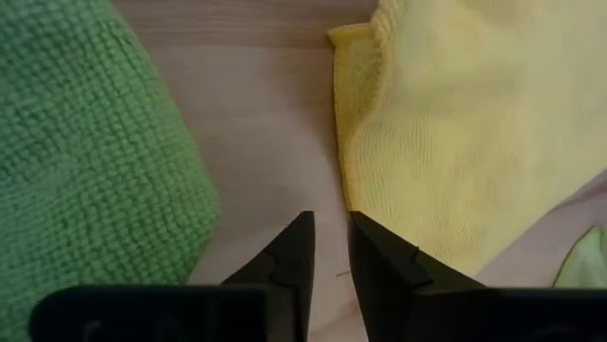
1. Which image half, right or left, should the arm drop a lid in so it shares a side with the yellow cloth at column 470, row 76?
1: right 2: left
1: right
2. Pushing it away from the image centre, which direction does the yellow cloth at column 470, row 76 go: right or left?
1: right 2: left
1: right
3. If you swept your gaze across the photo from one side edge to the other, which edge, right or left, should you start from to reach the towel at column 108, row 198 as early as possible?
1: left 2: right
1: left
